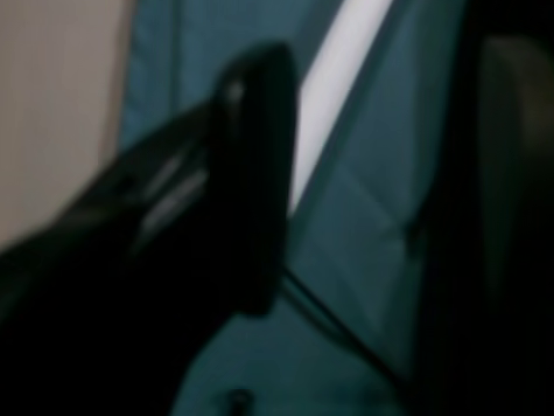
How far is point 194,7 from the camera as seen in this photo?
10.15 inches

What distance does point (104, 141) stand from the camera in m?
0.271

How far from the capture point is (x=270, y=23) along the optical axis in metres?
0.244

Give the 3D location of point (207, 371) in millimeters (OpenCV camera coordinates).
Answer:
(-23, 57, 242)

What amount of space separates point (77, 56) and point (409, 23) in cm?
14.3

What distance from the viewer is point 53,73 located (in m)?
0.287

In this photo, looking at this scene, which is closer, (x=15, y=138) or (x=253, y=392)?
(x=253, y=392)

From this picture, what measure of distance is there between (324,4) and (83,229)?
17.9 centimetres

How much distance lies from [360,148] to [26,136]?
147 millimetres

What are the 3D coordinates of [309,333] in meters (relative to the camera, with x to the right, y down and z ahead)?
(0.013, 0.043, 0.226)

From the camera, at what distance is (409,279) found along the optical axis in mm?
212

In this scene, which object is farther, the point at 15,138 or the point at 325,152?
the point at 15,138

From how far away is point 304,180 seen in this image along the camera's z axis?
0.225 m

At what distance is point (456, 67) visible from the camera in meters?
0.209

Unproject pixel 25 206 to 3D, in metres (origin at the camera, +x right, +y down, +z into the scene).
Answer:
(-0.099, -0.002, 0.285)

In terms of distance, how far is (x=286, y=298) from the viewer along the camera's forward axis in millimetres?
231

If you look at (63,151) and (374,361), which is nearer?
(374,361)

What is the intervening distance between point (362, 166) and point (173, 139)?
138mm

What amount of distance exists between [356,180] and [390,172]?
1.3cm

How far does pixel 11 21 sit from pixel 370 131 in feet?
0.575

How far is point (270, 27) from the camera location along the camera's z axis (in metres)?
0.243
